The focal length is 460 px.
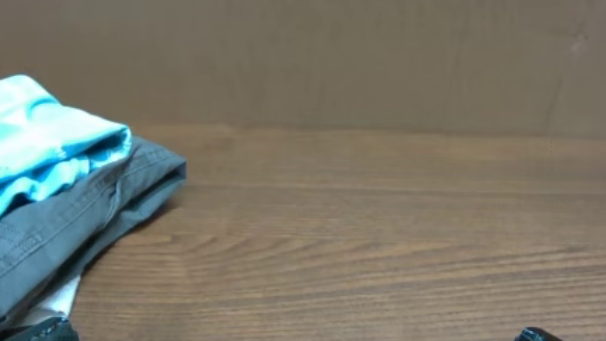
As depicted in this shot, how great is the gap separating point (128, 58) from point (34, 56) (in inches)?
4.61

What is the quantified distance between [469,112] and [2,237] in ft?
1.802

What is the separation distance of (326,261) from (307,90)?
0.283 m

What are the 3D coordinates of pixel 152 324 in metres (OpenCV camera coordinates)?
(-0.104, 0.107, 0.310)

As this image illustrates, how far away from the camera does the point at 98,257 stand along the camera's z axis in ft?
1.206

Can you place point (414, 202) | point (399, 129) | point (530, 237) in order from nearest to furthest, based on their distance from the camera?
point (530, 237)
point (414, 202)
point (399, 129)

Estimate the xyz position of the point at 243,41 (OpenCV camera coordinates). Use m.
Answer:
(-0.073, -0.158, 0.563)

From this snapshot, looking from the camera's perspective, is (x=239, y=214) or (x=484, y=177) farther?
(x=484, y=177)

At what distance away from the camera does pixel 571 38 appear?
0.573m

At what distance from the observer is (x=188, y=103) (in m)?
0.601

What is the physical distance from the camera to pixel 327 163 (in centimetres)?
53.5

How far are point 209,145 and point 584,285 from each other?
1.357 ft

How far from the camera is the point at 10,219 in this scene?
0.294 meters

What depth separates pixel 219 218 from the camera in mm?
425

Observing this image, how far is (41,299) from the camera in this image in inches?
12.11

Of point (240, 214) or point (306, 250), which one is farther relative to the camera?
point (240, 214)

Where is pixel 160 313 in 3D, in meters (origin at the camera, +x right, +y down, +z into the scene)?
(-0.101, 0.102, 0.320)

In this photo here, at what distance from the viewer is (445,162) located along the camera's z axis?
555 millimetres

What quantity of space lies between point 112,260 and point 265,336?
0.482 feet

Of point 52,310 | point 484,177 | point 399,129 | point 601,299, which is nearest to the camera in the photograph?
point 52,310

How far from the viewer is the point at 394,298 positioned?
34.6 cm

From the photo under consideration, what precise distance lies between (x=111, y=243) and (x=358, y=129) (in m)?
0.361

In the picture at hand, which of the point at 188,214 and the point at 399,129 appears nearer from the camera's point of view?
the point at 188,214
